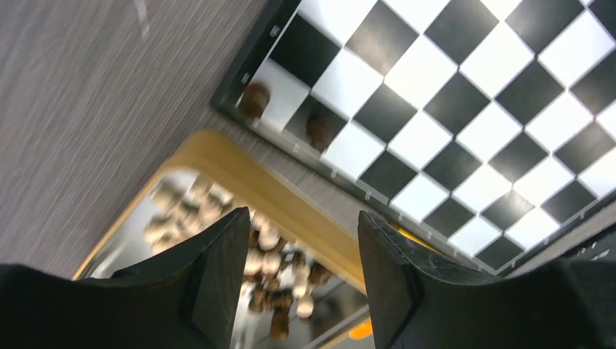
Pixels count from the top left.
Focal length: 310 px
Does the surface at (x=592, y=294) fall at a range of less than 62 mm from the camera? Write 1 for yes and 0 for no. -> 1
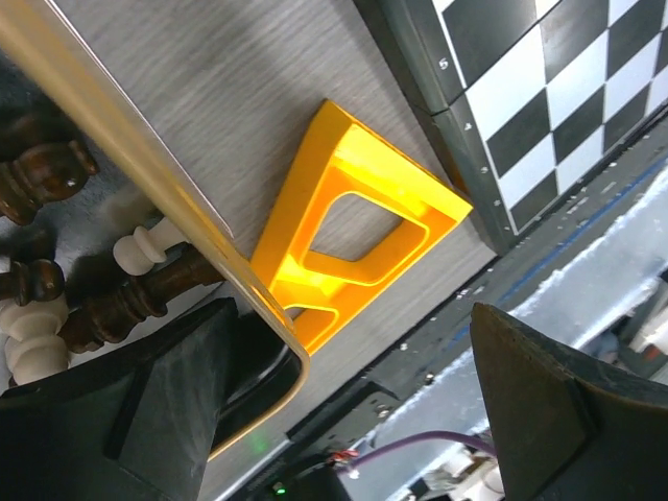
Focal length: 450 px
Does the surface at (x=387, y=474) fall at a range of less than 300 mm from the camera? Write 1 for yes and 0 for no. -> 0
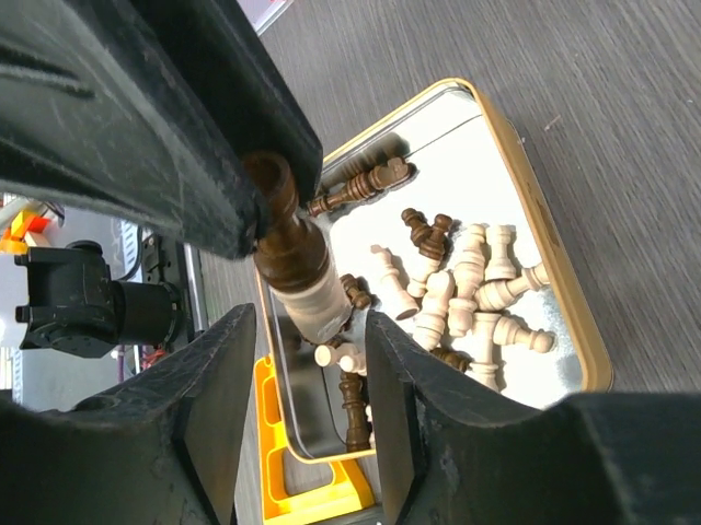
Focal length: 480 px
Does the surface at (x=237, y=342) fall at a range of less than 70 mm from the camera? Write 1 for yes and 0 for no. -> 0
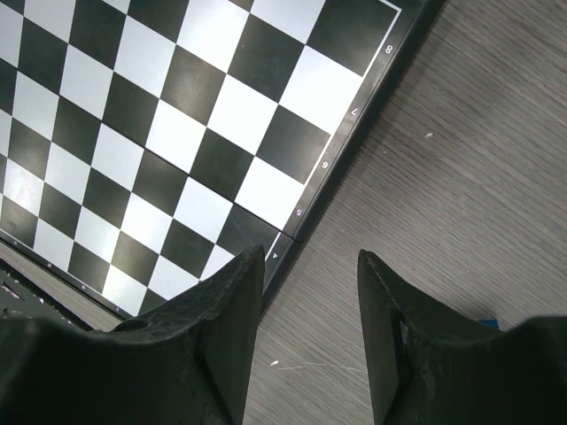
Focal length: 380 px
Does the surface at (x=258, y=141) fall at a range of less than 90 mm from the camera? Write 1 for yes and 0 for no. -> 0
